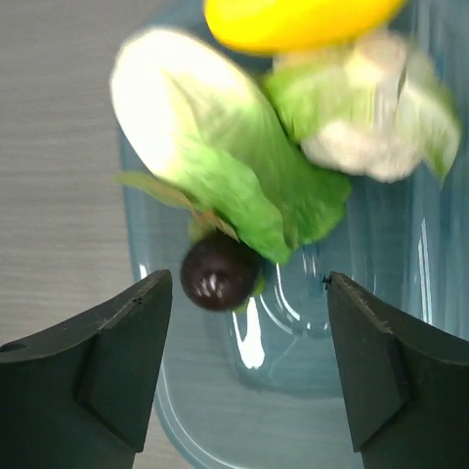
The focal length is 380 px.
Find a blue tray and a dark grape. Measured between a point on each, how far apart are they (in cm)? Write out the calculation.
Blue tray: at (468, 244), depth ≈ 30.8 cm
Dark grape: at (219, 274), depth ≈ 29.3 cm
Gap in the image plane ≈ 20.2 cm
Depth gap = 30.8 - 29.3 = 1.5 cm
Total distance = sqrt(gap in the image plane^2 + depth gap^2) = sqrt(20.2^2 + 1.5^2) = 20.3 cm
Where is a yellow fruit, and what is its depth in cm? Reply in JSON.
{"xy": [292, 20], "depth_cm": 21.6}
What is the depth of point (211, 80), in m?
0.230
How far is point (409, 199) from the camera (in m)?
0.314
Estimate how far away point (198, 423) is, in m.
0.374
